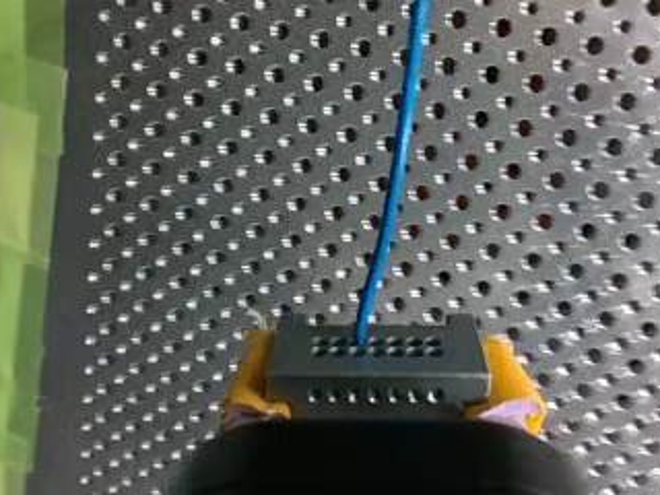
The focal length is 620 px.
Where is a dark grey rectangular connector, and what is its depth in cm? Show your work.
Pixel: (405, 376)
Opposite edges: (269, 367), (487, 367)
Apparent size = 487 - 269 = 218 px
Physical size ≈ 4.0 cm
Depth = focal length · physical size / apparent size = 620 · 4.0 / 218 = 11.4 cm
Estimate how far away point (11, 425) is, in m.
0.398
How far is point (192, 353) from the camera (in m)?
0.356
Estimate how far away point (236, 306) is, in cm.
34.2
